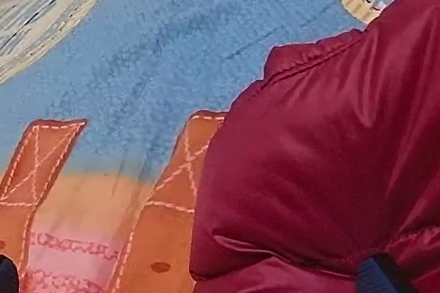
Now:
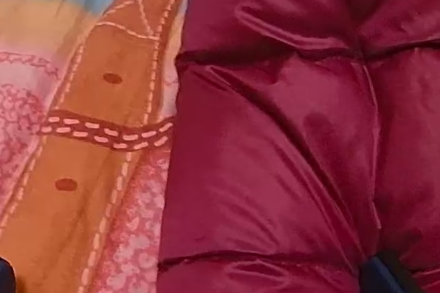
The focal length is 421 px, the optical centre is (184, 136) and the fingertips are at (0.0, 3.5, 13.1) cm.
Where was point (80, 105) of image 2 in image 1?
out of view
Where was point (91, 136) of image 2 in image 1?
out of view
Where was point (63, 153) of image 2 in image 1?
out of view
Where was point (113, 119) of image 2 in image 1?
out of view
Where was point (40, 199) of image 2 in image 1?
out of view
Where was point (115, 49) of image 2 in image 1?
[163, 232]
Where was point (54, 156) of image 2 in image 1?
out of view
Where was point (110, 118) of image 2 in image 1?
out of view
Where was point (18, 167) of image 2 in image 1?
out of view
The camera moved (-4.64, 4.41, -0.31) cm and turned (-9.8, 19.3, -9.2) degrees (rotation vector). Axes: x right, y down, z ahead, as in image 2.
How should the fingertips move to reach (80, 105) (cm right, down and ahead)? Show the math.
In image 1: out of view, so can't triangulate
Depth ≈ 16.5 cm
Right of the camera ≈ -4.2 cm
Down from the camera ≈ -1.3 cm
From the fingertips = (right, down, depth) - fingertips = (-4.2, -1.3, 16.5) - (0.0, 3.5, 13.1) = (-4.2, -4.8, 3.4) cm
Between the fingers? no
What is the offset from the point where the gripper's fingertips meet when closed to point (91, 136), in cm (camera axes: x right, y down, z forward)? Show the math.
In image 1: out of view, so can't triangulate
Depth ≈ 15.6 cm
Right of the camera = (x - centre x) × depth / focal length = (91 - 184) × 15.6 / 421 = -3.4 cm
Down from the camera = (y - centre y) × depth / focal length = (136 - 136) × 15.6 / 421 = 0.0 cm
From the fingertips = (right, down, depth) - fingertips = (-3.4, 0.0, 15.6) - (0.0, 3.5, 13.1) = (-3.4, -3.5, 2.5) cm
Between the fingers? no
